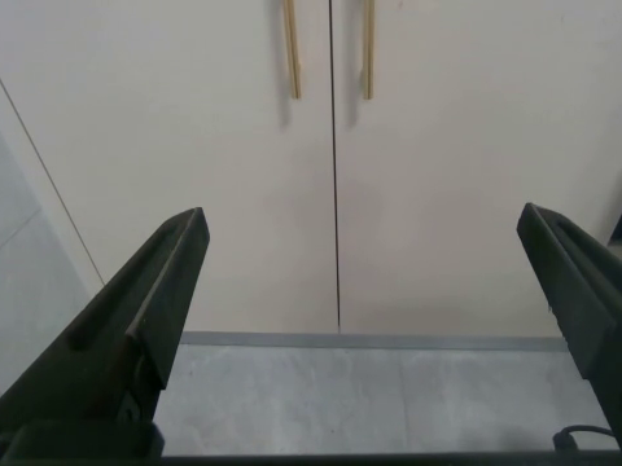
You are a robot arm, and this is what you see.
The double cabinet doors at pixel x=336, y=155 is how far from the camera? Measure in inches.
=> Roughly 20.5 inches from the viewpoint.
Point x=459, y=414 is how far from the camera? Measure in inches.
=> Roughly 28.7 inches from the viewpoint.
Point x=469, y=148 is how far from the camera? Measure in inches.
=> Roughly 19.6 inches from the viewpoint.
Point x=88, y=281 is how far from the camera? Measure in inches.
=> Roughly 27.0 inches from the viewpoint.
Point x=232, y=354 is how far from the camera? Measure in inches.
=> Roughly 33.3 inches from the viewpoint.
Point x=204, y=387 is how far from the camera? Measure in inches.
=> Roughly 31.6 inches from the viewpoint.
